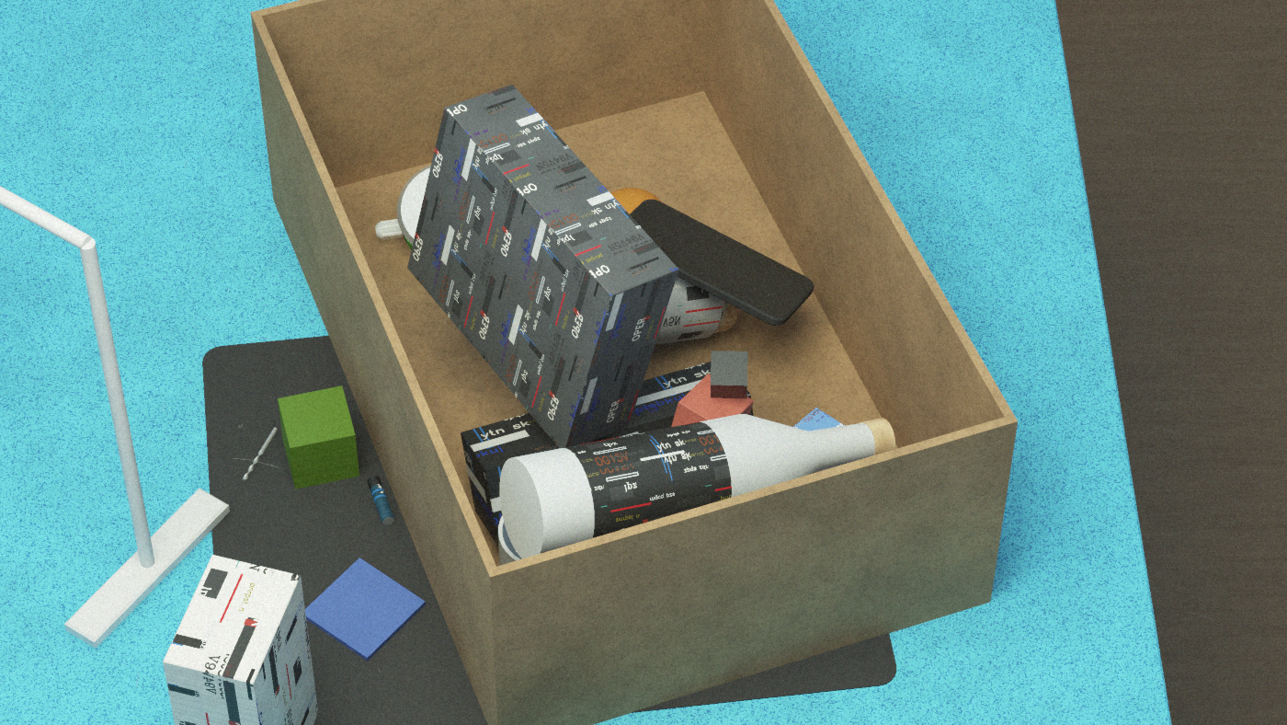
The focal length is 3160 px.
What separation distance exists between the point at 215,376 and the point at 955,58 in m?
0.732

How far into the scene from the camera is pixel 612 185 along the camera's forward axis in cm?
271.7

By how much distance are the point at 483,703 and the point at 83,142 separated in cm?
70.1

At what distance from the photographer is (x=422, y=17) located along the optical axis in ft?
8.541

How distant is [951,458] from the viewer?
227.4 cm

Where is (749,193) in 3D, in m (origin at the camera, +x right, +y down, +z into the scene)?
(0.091, -0.145, 2.712)

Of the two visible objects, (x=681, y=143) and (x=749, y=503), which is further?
(x=681, y=143)

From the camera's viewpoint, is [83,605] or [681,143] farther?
[681,143]

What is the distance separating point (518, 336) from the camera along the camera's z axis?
2.389 metres

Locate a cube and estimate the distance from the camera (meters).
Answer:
(728, 374), 2.377 meters

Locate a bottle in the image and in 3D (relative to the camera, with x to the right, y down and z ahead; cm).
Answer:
(665, 475), at (1.5, 8.1, 226.5)

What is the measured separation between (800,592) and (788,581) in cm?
2.2

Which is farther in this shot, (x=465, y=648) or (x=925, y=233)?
(x=925, y=233)

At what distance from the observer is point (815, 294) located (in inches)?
103.72

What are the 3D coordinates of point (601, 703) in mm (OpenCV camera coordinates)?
(-31, 253, 2345)

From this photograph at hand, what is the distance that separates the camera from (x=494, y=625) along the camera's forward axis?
7.288 ft

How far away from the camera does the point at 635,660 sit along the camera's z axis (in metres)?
2.319

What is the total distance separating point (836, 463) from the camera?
235.2cm

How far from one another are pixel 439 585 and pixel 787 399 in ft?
1.134
